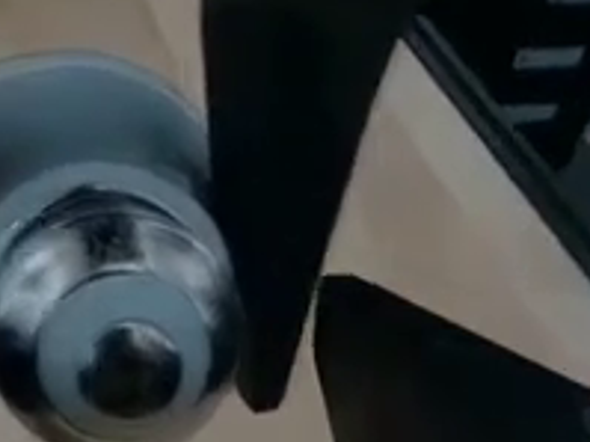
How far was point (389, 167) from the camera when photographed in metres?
0.400

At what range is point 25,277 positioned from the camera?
0.323 ft

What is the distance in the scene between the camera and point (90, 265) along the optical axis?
0.098 meters

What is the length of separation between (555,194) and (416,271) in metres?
0.085

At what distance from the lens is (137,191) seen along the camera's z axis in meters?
0.108

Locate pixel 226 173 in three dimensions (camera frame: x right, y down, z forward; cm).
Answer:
(-0.9, -0.6, 12.1)

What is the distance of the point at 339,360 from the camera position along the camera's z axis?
0.104 m

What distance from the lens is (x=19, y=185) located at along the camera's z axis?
0.109 metres

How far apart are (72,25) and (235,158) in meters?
0.329

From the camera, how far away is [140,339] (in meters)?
0.097

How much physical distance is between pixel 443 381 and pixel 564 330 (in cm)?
28.4

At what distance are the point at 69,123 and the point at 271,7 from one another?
30mm

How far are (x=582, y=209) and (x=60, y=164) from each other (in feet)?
1.075

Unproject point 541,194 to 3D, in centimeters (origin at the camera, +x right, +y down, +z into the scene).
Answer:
(9.2, -1.2, 41.2)

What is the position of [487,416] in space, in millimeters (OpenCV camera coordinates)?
(14, 14, 79)

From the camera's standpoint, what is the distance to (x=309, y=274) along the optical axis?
0.122 meters

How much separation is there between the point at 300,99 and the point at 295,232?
17 millimetres

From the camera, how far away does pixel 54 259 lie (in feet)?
0.324
